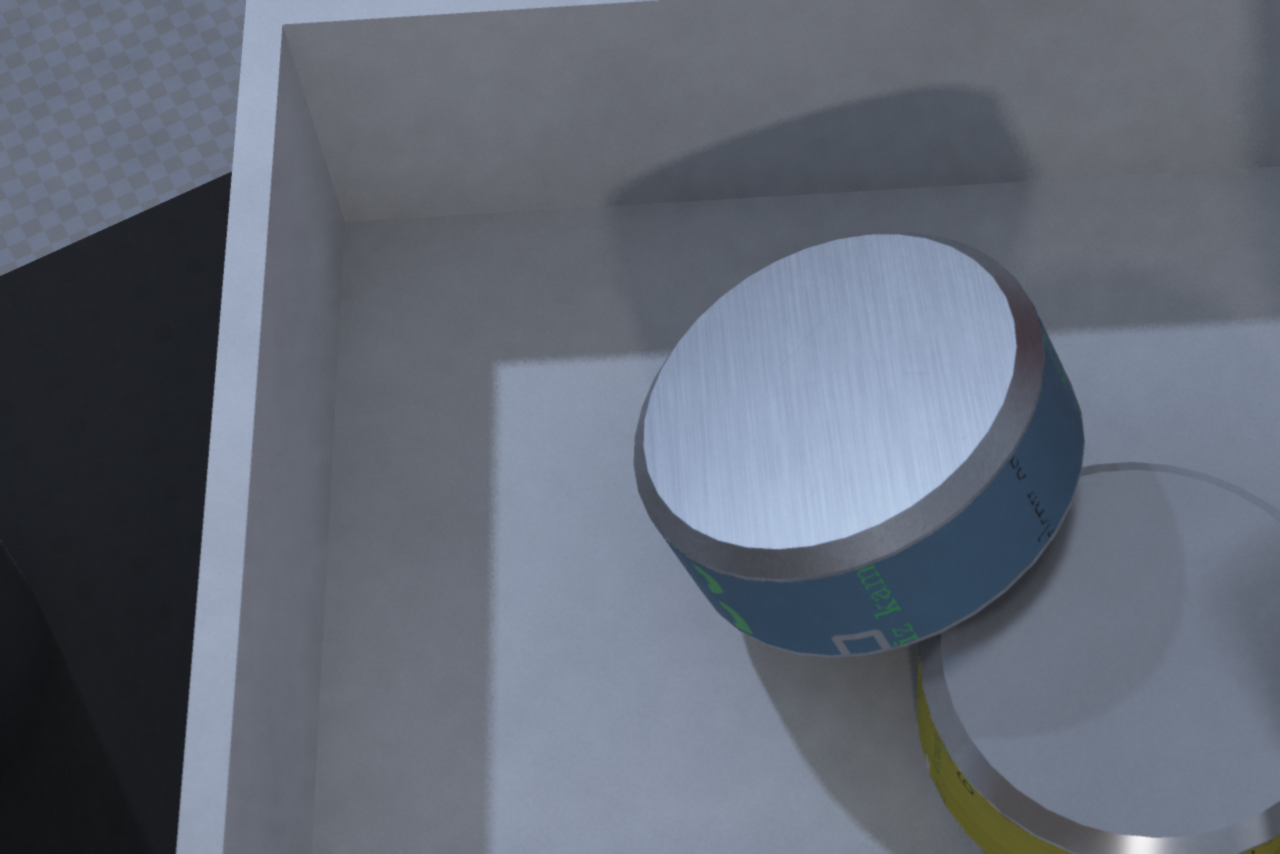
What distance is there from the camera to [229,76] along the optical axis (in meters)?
1.412

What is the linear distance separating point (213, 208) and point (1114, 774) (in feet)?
0.843

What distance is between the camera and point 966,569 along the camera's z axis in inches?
18.10

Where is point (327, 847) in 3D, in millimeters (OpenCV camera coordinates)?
(-63, 85, 500)

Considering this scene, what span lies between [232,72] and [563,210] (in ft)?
2.883

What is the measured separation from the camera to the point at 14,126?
55.35 inches

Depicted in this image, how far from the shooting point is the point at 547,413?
54.8cm

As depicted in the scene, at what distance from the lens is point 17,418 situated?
0.561 meters

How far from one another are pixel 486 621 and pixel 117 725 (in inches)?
3.18

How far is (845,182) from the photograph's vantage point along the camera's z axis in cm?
56.8

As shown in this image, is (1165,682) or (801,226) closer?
(1165,682)

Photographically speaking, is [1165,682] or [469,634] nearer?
[1165,682]

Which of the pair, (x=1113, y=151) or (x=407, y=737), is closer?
(x=407, y=737)

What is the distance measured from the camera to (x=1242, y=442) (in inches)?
20.87

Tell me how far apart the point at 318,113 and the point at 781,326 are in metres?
0.121

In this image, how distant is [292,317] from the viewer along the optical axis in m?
0.510

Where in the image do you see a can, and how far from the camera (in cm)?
(861, 444), 46.4 cm

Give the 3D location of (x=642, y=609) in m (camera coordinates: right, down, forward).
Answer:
(0.001, 0.039, 0.522)
